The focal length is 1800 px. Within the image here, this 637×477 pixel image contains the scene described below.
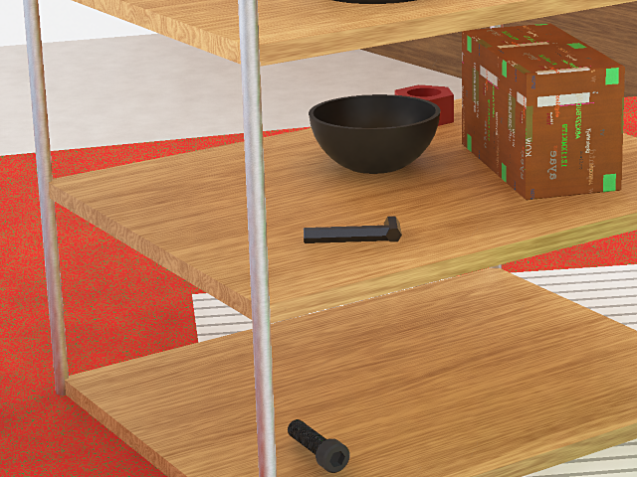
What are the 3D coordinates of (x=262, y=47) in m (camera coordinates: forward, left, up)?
(0.904, 0.028, 0.096)

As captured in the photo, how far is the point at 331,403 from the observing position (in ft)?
3.815

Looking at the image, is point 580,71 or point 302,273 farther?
point 580,71

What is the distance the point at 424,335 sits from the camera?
126.8cm

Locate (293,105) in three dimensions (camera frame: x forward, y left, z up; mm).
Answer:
(4752, 67, 351)

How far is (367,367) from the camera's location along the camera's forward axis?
121.7 centimetres

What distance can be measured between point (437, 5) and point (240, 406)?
320mm

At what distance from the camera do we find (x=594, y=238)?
3.483ft

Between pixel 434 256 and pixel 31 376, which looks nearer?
pixel 434 256

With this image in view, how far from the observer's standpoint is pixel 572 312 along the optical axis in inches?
51.21

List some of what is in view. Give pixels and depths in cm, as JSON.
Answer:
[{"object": "box", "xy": [542, 110], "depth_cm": 108.5}, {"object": "hex key", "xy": [354, 233], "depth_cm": 103.5}]

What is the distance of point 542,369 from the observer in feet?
3.956

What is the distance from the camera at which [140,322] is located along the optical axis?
133.7cm

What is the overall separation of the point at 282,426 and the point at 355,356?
0.120 metres

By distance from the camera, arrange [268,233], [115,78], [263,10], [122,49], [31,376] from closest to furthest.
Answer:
[263,10], [268,233], [31,376], [115,78], [122,49]

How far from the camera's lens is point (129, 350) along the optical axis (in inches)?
50.66

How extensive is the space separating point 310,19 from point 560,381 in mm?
353

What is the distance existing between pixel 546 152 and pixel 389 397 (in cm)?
19.6
